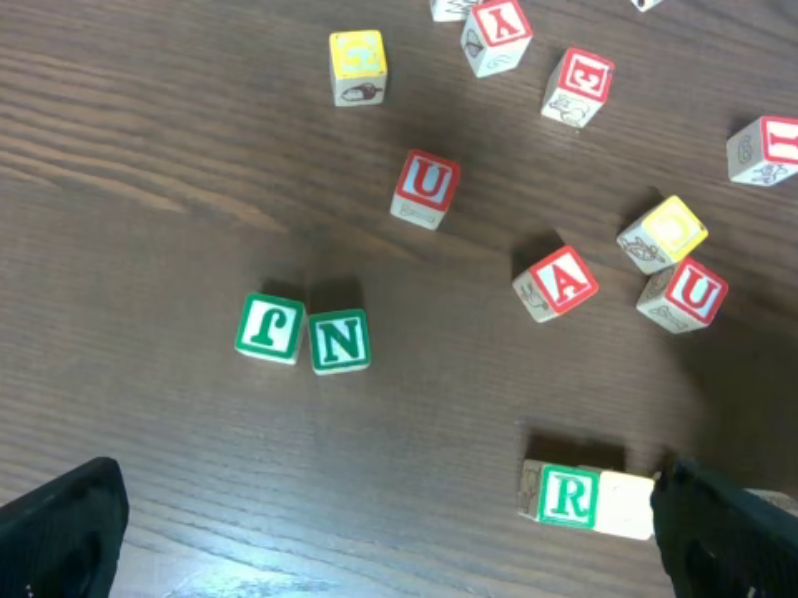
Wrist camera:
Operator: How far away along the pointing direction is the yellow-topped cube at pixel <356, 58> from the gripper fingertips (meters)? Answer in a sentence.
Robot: Measured along the approach axis, the fingertips are short of the yellow-topped cube at pixel <356, 58> by 0.26 meters.
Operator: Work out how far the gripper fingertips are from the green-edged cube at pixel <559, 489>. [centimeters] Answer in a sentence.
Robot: The green-edged cube at pixel <559, 489> sits 20 centimeters from the gripper's fingertips.
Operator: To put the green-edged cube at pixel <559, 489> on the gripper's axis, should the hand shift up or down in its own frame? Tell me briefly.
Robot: Go down.
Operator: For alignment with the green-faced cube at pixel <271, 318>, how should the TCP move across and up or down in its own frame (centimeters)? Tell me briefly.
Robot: You'd move 6 centimeters to the left and 6 centimeters down.
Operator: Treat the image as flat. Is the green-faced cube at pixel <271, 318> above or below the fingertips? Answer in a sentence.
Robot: In the image, the green-faced cube at pixel <271, 318> is above the fingertips.
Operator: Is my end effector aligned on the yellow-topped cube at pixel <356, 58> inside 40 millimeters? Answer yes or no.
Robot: no
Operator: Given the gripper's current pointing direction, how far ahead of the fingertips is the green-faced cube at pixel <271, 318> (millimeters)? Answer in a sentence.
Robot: The green-faced cube at pixel <271, 318> lies ahead of the gripper tips, along the gripper axis, by 170 millimeters.
